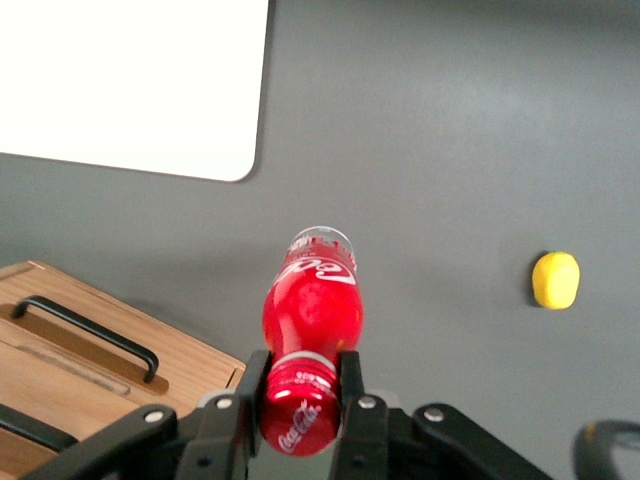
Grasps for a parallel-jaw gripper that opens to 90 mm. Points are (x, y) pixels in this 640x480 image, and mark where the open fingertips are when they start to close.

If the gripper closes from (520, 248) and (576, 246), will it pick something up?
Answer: No

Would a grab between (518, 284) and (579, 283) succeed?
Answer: Yes

